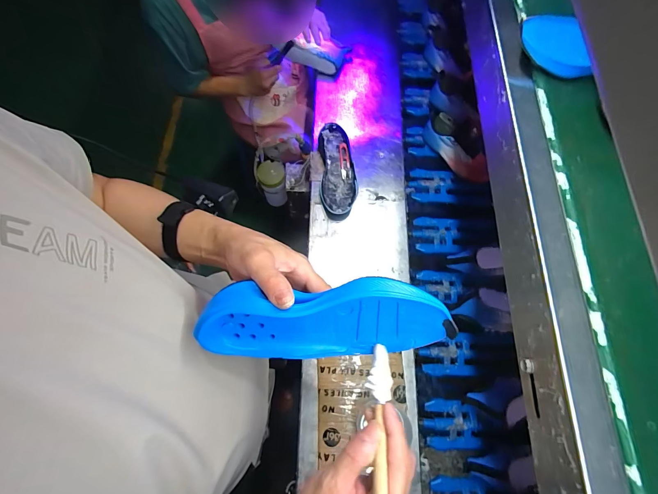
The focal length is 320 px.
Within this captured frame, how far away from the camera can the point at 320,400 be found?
2.156 ft

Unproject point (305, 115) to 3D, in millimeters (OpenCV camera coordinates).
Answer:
(-80, -447, 1092)

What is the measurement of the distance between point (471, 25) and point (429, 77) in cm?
46.0

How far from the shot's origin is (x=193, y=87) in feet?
3.066

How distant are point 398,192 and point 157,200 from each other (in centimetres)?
57.5

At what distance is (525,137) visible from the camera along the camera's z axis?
407 mm

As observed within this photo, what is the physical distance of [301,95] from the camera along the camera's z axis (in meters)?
1.063

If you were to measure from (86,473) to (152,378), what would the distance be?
73mm

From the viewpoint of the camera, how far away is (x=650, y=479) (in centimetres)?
28.4

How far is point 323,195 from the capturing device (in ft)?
2.629

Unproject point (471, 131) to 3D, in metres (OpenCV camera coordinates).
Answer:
(0.360, -0.294, 0.811)

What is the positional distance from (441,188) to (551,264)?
1.828 feet

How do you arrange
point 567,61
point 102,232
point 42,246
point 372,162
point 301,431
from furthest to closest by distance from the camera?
point 372,162 → point 301,431 → point 567,61 → point 102,232 → point 42,246

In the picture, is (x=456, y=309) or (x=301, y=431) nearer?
(x=301, y=431)

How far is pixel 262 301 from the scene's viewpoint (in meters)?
0.295

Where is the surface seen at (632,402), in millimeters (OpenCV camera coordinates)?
(287, 147, 303)

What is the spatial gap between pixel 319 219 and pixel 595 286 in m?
0.561

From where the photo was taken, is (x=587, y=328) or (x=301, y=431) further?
(x=301, y=431)

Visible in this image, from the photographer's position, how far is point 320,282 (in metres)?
0.342

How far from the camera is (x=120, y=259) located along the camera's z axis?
28.6 cm

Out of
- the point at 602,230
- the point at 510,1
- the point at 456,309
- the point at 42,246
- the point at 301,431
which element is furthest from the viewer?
the point at 456,309

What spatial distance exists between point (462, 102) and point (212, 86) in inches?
27.71

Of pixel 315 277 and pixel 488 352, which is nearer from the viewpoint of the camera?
pixel 315 277
